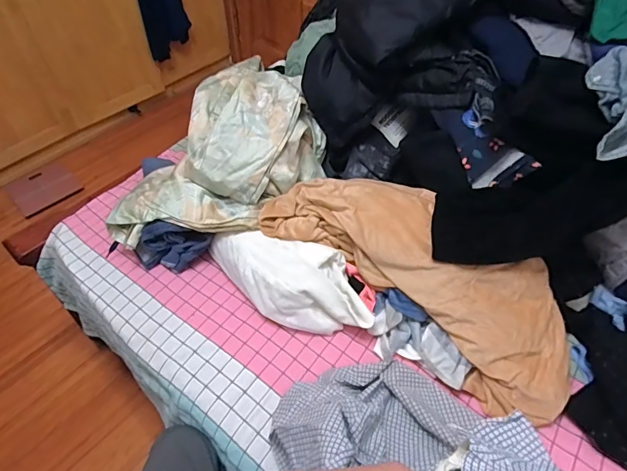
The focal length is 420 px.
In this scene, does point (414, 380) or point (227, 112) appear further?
point (227, 112)

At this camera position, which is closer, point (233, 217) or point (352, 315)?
point (352, 315)

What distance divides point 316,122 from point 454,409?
59.0 cm

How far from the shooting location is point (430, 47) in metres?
0.769

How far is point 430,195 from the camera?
2.614 feet

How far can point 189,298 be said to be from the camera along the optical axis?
818 millimetres

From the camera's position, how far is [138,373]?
78.6 centimetres

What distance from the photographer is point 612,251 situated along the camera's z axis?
76.6 cm

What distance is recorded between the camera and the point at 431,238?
2.333 feet

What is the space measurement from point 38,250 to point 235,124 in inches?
21.97

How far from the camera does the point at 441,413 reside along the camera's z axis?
2.043 feet

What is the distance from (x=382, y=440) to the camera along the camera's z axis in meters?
0.589

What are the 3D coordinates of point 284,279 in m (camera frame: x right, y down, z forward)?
(-0.053, 0.077, 0.744)

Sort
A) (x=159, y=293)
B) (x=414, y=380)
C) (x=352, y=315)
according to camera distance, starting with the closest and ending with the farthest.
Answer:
(x=414, y=380) < (x=352, y=315) < (x=159, y=293)

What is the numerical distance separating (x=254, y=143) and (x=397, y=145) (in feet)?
0.957

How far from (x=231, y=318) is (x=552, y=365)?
0.534m

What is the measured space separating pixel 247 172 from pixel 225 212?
3.57 inches

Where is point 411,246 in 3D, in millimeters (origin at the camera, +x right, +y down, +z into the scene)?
(158, 18, 712)

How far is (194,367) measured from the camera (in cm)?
72.8

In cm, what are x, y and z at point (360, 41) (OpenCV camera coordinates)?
(8.7, -37.0, 80.5)

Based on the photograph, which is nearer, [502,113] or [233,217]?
[502,113]

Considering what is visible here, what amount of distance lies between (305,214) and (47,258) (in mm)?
622

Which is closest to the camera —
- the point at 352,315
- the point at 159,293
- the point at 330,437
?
the point at 330,437
